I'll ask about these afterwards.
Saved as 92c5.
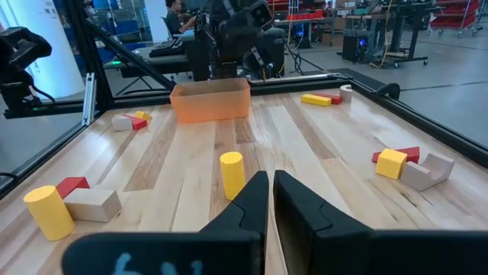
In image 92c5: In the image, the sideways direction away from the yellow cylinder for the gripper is right.
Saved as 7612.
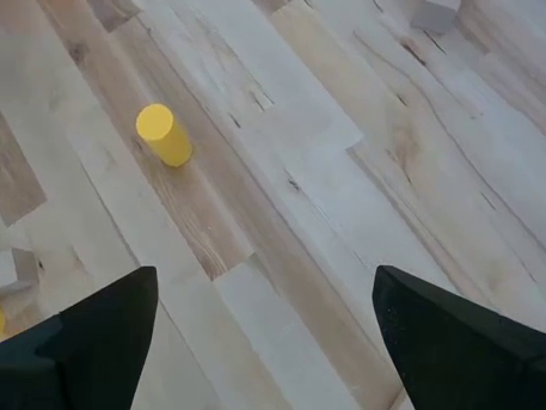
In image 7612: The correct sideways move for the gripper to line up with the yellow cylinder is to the left.
